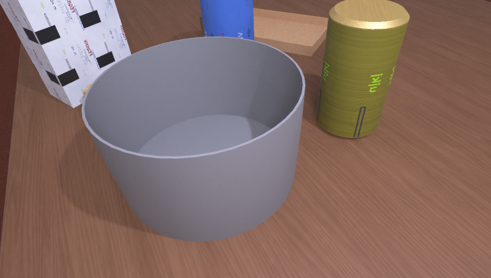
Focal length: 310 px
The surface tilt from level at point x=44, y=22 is 90 deg.
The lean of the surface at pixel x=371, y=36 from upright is 0 deg.
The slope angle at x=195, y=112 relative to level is 87 deg.
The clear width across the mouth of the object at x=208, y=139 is 165 mm.
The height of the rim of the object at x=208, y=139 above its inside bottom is 93 mm.
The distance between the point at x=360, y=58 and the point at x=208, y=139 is 168 mm.
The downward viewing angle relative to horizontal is 41 deg.
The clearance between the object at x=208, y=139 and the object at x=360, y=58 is 42 mm.
